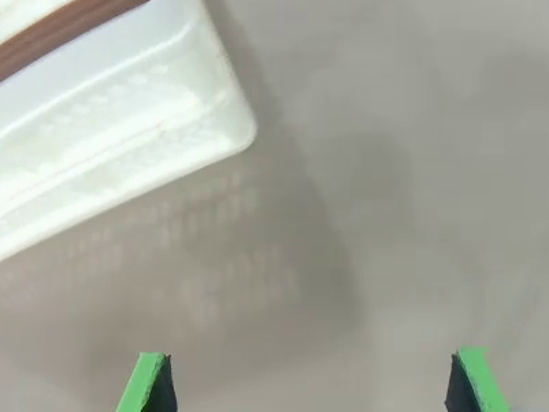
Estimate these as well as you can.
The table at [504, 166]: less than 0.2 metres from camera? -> No
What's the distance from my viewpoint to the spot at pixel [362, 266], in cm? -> Around 33.1 centimetres.
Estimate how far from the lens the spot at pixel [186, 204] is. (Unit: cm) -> The depth is 35.5 centimetres.
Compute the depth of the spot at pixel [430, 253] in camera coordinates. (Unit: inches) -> Roughly 12.8 inches from the viewpoint.
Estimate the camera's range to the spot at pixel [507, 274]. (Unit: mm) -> Somewhere near 316 millimetres.
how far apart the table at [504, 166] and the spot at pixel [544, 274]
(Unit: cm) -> ~8.2 centimetres
